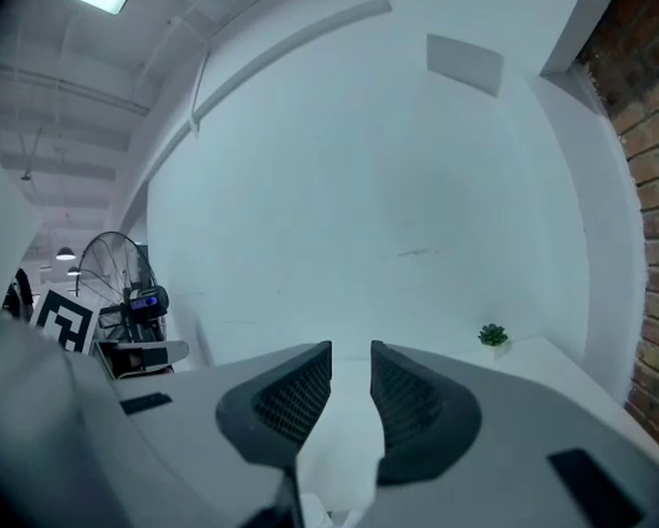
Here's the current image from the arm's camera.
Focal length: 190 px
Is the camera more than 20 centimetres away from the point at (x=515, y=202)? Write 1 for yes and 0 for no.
1

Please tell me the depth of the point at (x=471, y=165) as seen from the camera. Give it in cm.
35.9 centimetres

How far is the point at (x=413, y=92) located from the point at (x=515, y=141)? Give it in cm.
32.6 centimetres

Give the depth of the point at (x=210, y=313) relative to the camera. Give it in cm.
87.7 centimetres

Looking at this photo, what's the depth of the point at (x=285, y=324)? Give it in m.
0.659 metres

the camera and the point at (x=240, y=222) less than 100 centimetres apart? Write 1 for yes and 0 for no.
1

